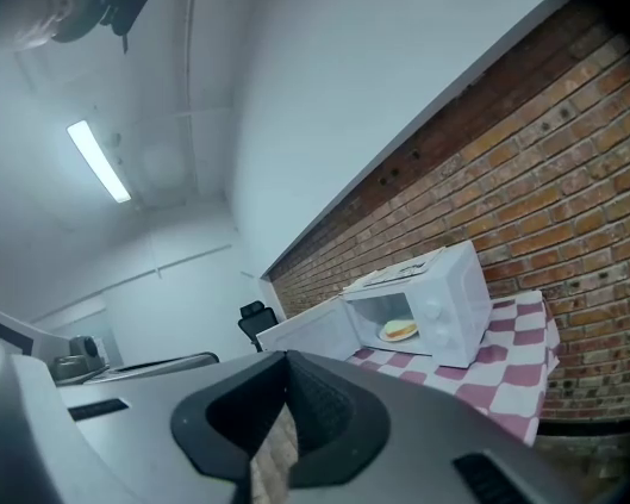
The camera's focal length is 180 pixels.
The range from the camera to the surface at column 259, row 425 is 7 centimetres.
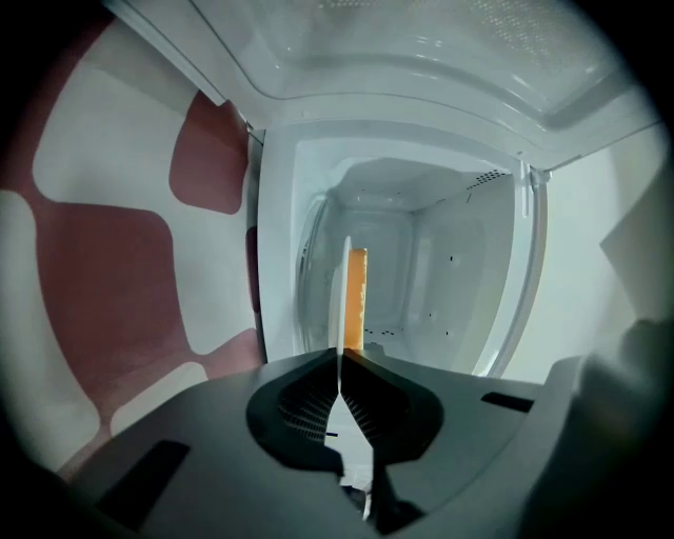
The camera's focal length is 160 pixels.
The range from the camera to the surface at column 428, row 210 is 27 centimetres.
